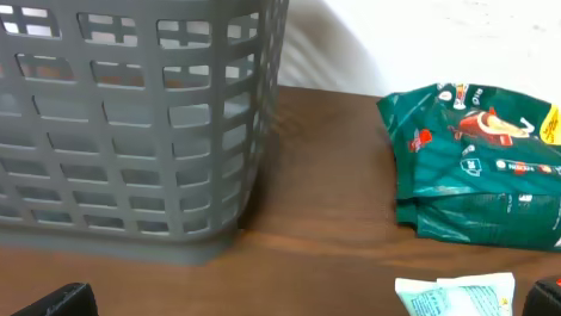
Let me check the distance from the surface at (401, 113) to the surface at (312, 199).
Roughly 146 millimetres
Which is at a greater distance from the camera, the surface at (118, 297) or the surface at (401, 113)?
The surface at (401, 113)
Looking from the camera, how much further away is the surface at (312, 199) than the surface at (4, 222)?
Roughly 106 millimetres
